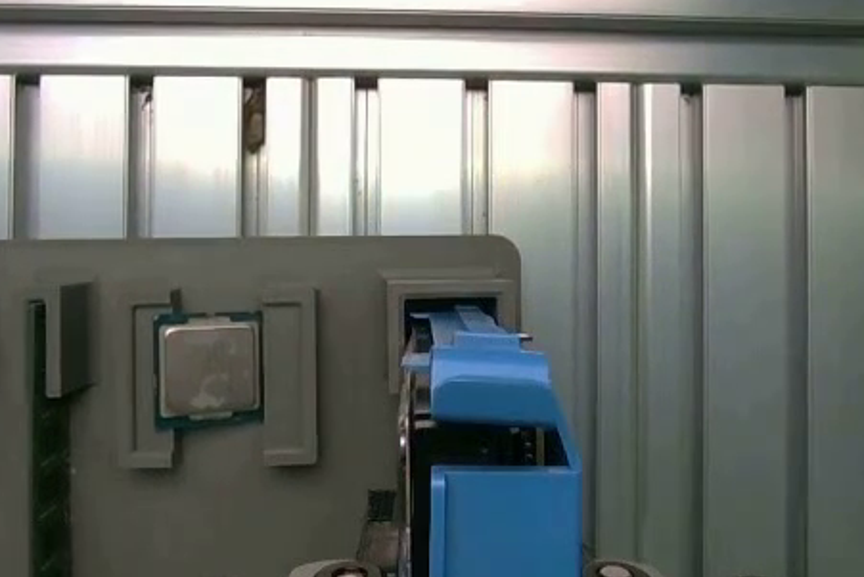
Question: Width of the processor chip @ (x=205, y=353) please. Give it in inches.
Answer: Approximately 1.3 in

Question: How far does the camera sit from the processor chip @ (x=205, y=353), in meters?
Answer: Approximately 0.251 m

